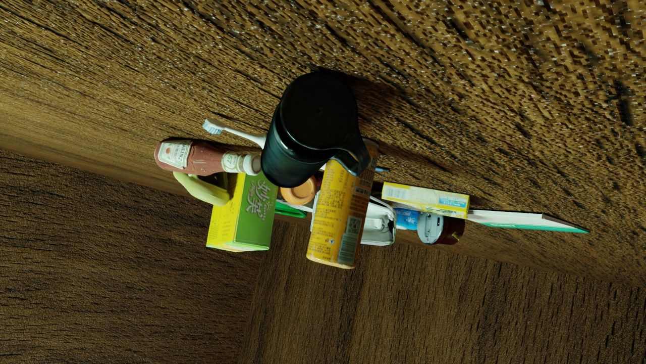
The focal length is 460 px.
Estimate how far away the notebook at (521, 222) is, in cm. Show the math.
Opposite edges: (469, 220), (583, 228)
Physical size ≈ 21.2 cm
Size in pixels = √((583 − 469)² + (228 − 220)²) = 114 px
Depth = focal length × physical size ÷ size in pixels = 460 × 21.2 ÷ 114 = 85.5 cm
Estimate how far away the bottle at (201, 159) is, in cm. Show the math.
Opposite edges: (154, 152), (260, 165)
Physical size ≈ 17.5 cm
Size in pixels = √((260 − 154)² + (165 − 152)²) = 107 px
Depth = focal length × physical size ÷ size in pixels = 460 × 17.5 ÷ 107 = 75.2 cm
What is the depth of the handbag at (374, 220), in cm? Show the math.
Opposite edges: (312, 214), (396, 223)
Physical size ≈ 15.5 cm
Size in pixels = √((396 − 312)² + (223 − 214)²) = 84 px
Depth = focal length × physical size ÷ size in pixels = 460 × 15.5 ÷ 84 = 84.9 cm
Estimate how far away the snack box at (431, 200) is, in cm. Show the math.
Opposite edges: (381, 193), (468, 207)
Physical size ≈ 14.9 cm
Size in pixels = √((468 − 381)² + (207 − 193)²) = 88 px
Depth = focal length × physical size ÷ size in pixels = 460 × 14.9 ÷ 88 = 77.9 cm
